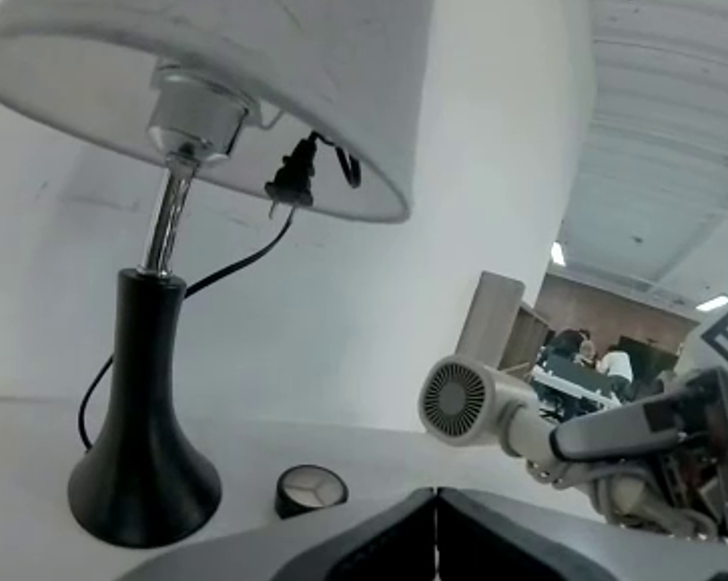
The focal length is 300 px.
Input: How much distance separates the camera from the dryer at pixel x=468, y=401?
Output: 20.1 centimeters
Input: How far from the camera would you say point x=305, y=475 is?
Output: 19.8 centimeters
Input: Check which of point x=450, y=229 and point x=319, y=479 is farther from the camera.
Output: point x=450, y=229
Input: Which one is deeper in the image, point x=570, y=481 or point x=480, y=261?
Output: point x=480, y=261
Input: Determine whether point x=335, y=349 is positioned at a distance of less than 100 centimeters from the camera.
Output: yes
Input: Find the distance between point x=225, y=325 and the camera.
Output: 34.0 centimeters
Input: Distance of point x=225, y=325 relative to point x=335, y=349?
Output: 19.1 centimeters
